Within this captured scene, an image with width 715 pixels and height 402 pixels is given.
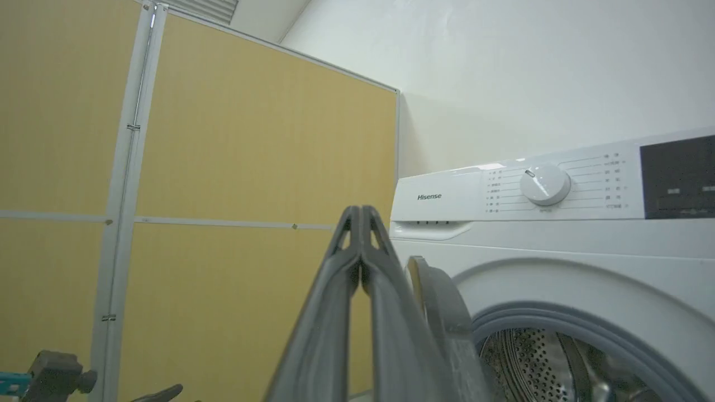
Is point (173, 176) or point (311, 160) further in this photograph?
point (311, 160)

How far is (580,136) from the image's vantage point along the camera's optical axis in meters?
0.774

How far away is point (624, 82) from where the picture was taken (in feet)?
2.272

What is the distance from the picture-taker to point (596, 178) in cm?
31.9

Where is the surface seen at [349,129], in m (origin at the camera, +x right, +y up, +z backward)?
(-0.026, 0.308, -1.204)

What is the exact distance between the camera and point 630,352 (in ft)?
0.927

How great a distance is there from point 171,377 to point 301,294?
0.464 meters

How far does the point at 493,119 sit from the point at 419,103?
383 millimetres

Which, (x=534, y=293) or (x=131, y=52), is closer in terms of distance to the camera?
(x=534, y=293)

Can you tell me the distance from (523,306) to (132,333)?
3.249ft

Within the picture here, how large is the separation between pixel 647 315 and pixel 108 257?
3.644 feet

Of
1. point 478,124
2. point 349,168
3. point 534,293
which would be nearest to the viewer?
point 534,293

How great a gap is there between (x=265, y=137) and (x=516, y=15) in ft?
3.264

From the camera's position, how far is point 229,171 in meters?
0.933

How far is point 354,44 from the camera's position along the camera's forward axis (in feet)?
5.694

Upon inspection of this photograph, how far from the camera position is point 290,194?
1.043 meters

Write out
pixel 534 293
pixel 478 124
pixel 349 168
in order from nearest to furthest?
pixel 534 293 → pixel 478 124 → pixel 349 168

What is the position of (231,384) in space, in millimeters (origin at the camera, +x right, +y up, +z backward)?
(-417, -622, -900)

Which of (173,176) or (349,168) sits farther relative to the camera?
(349,168)

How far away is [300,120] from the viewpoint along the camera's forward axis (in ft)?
3.546

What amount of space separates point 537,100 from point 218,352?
132.7 cm

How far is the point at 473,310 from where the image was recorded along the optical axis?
44.5 cm

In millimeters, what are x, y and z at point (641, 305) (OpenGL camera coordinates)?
(311, -116, -281)
